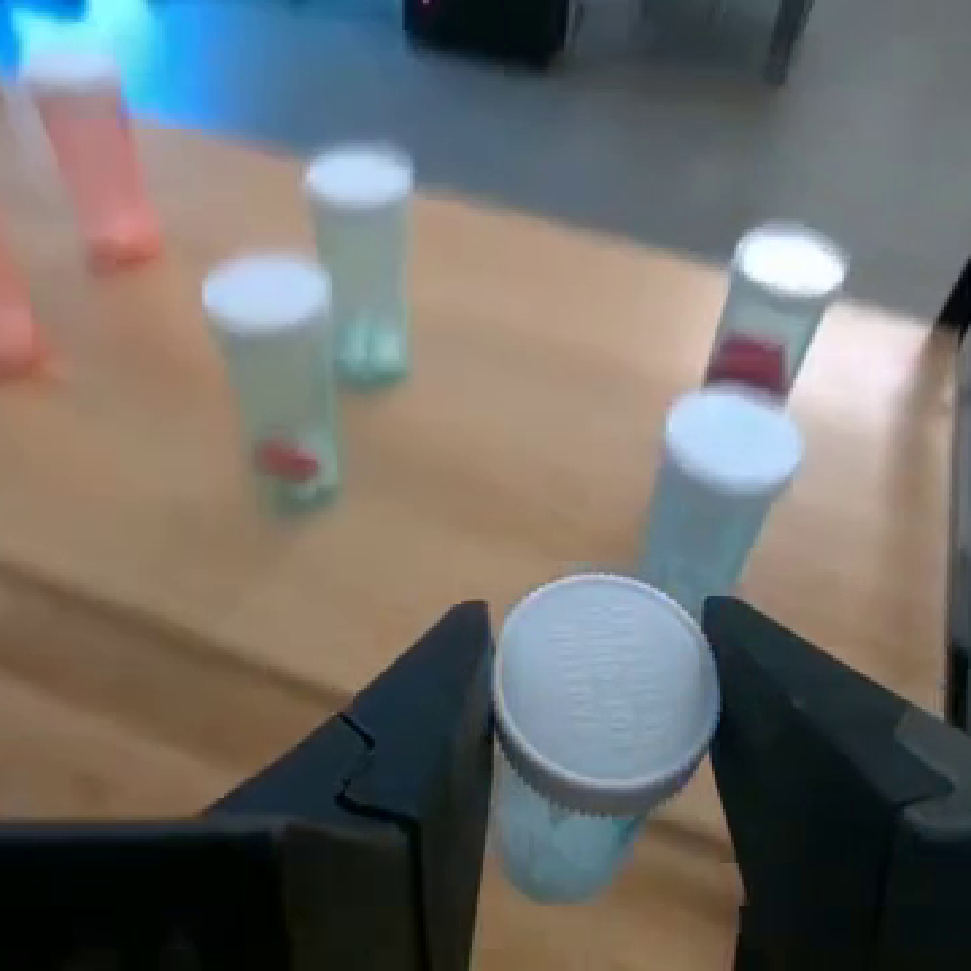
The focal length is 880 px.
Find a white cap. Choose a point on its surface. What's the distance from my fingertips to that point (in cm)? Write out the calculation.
Where the fingertips would meet: at (607, 634), depth: about 10.9 cm
White cap: at (602, 664), depth: about 9.3 cm
Ahead = object depth - fingertip depth = 9.3 - 10.9 = -1.6 cm
Right of the fingertips: about -0.2 cm
Down from the fingertips: about 0.1 cm
Distance = sqrt(ahead^2 + right^2 + down^2) = sqrt((-1.6)^2 + (-0.2)^2 + 0.1^2) = 1.6 cm
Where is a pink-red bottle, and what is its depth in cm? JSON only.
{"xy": [68, 76], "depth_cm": 24.1}
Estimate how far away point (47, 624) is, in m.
0.36
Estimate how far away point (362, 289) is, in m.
0.23
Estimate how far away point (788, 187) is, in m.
2.33
